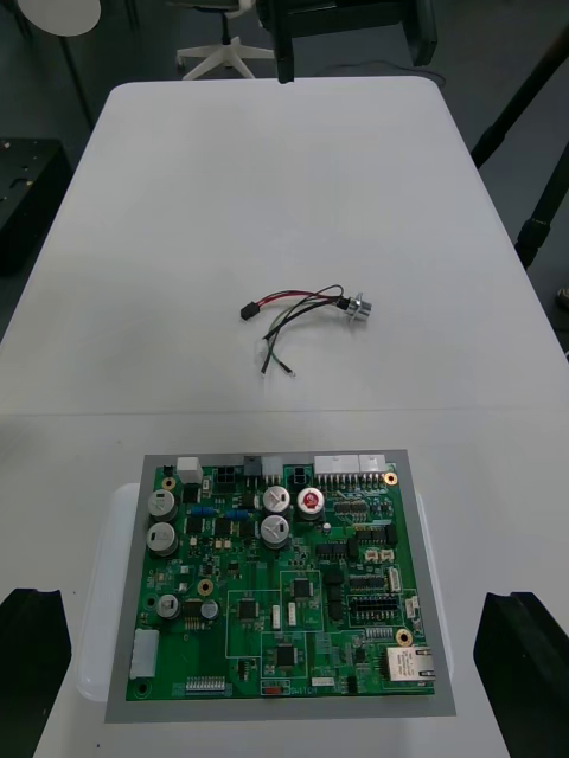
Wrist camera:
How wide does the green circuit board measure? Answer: 17.2 cm.
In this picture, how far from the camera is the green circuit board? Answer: 28.4 cm.
